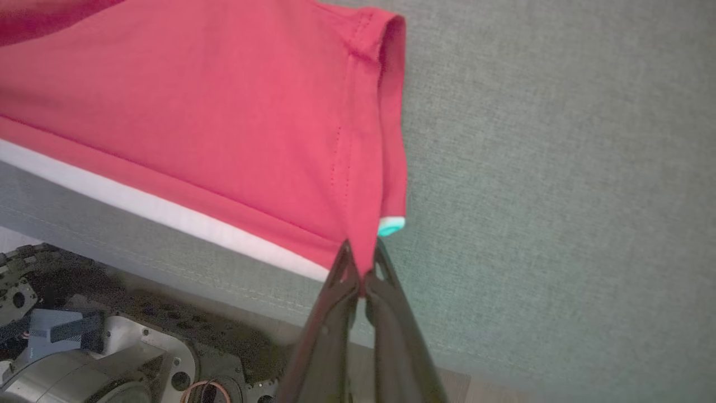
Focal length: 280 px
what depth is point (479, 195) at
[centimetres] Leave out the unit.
15.6
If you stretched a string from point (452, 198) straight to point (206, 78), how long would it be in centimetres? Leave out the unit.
17.2
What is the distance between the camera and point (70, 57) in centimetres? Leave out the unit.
17.2
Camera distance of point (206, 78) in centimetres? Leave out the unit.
17.4
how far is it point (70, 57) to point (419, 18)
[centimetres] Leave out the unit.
23.1
